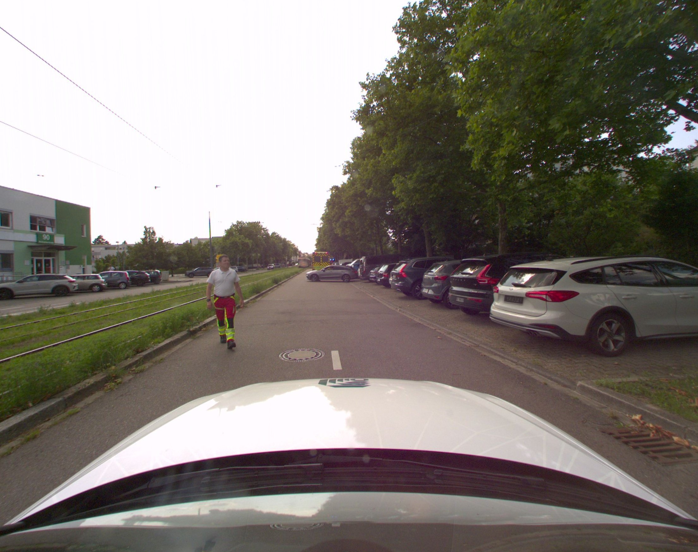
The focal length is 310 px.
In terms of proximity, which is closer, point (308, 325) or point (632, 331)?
point (632, 331)

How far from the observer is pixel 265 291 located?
53.5ft

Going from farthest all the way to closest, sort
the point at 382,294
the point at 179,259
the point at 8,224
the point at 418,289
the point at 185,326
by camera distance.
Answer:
the point at 179,259
the point at 8,224
the point at 382,294
the point at 418,289
the point at 185,326

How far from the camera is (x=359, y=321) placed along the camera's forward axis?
829 centimetres

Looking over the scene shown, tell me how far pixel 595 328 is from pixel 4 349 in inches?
416

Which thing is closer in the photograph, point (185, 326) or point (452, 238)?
point (185, 326)

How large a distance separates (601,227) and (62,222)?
50199 millimetres

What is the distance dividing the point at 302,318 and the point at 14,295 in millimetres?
22250

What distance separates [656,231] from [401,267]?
495 inches

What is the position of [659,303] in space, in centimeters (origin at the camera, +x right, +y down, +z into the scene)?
(482, 41, 494)

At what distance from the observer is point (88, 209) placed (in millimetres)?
37316

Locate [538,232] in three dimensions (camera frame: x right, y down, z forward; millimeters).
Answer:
(21676, -4922, 35691)

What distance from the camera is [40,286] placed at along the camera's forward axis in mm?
19447

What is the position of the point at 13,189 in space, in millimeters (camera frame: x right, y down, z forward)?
(-31979, -8045, 27751)

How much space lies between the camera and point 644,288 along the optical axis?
4994mm

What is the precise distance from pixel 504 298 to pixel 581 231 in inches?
786

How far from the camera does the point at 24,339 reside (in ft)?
21.7

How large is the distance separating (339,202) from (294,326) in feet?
73.7

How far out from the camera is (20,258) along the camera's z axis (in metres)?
28.6

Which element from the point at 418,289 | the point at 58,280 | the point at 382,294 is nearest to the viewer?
the point at 418,289

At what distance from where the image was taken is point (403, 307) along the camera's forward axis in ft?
35.1

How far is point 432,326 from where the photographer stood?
25.1 ft

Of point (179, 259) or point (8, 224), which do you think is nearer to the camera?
point (8, 224)
